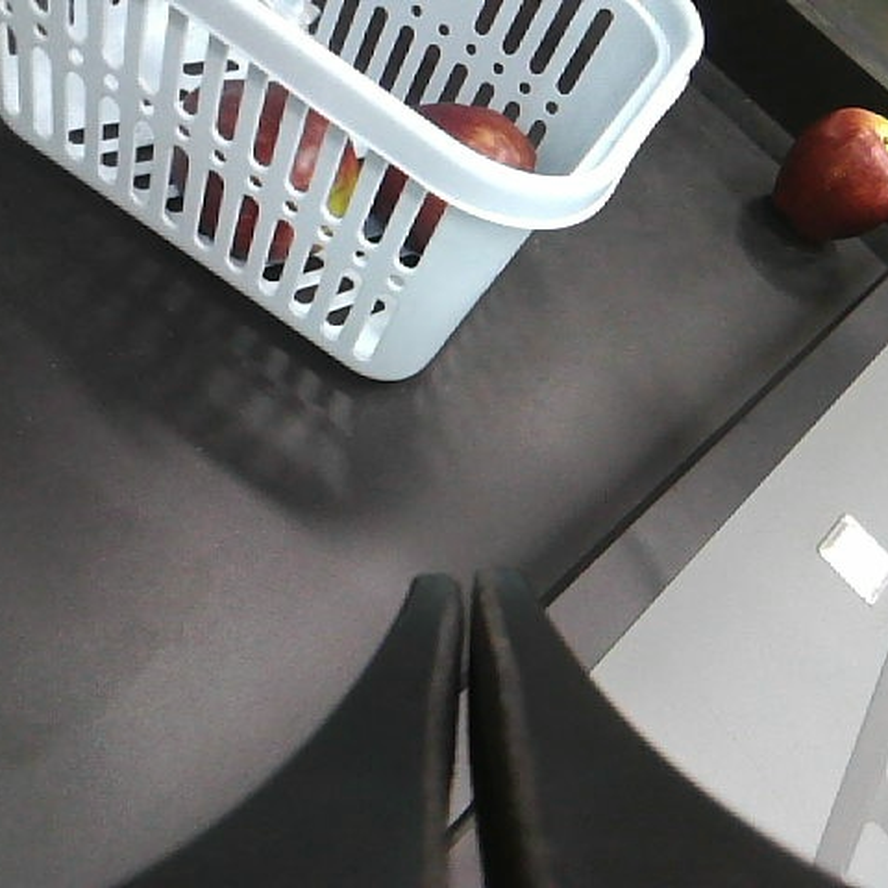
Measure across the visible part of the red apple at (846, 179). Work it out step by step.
Physical span ~ 7.7 cm
Endpoints: (801, 134), (887, 219)
Apparent span = sqrt((887 - 801)**2 + (219 - 134)**2) = 121 px
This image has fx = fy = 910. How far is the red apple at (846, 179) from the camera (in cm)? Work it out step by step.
Distance from the camera = focal length * physical span / apparent span = 910 * 7.7 / 121 = 57.9 cm
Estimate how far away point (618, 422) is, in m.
0.461
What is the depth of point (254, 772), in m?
0.303
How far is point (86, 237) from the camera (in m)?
0.393
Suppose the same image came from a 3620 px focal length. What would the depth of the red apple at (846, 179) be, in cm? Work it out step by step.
Distance from the camera = focal length * physical span / apparent span = 3620 * 7.7 / 121 = 230.4 cm
